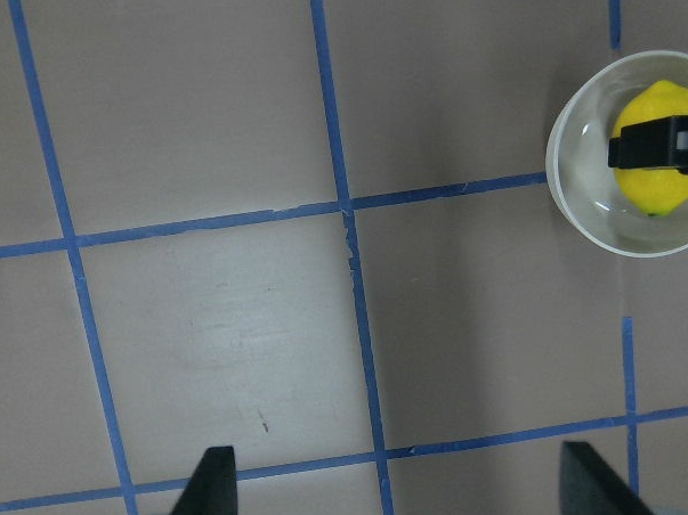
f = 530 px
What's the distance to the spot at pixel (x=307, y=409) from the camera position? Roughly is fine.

Somewhere near 49 cm.

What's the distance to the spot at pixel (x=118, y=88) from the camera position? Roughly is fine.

Somewhere near 44 cm.

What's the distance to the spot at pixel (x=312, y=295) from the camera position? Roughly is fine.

Somewhere near 47 cm.

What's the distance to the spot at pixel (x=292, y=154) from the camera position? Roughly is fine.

Somewhere near 45 cm.

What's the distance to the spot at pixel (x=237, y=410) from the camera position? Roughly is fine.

Somewhere near 49 cm.

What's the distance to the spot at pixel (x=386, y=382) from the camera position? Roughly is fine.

Somewhere near 49 cm.

